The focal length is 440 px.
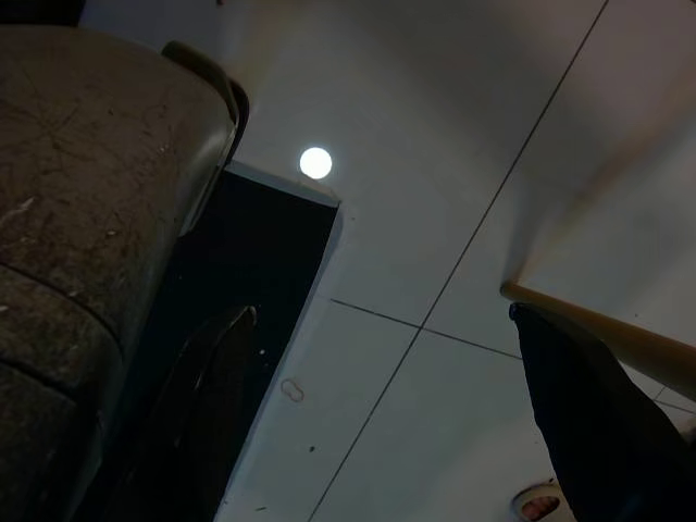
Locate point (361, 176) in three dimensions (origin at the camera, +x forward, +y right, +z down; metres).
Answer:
(0.550, 0.015, -0.096)

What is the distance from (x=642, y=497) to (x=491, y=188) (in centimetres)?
53.9

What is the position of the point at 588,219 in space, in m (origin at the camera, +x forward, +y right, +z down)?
(0.595, 0.325, -0.047)

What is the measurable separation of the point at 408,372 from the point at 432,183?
0.29 metres

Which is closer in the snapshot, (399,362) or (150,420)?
(150,420)

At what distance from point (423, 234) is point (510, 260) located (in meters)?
0.13

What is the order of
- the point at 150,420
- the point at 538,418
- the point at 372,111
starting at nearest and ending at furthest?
1. the point at 150,420
2. the point at 538,418
3. the point at 372,111

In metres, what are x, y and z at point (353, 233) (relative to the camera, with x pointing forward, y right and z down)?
(0.576, 0.006, -0.027)

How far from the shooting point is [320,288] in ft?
1.97

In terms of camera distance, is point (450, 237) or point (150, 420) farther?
point (450, 237)

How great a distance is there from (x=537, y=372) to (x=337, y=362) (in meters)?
0.57

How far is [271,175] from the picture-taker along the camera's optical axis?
0.54 meters

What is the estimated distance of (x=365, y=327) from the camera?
0.63 meters

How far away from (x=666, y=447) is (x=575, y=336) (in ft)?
0.08

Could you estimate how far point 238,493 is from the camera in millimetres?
711

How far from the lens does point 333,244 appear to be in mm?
580

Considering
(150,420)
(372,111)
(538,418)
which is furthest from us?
(372,111)

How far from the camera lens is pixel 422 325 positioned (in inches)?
25.30

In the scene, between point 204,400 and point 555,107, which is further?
point 555,107

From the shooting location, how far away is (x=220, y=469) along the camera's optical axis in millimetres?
83

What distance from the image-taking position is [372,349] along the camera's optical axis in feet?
2.12

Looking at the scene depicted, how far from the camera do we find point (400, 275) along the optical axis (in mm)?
608

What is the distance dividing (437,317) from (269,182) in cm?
30.5
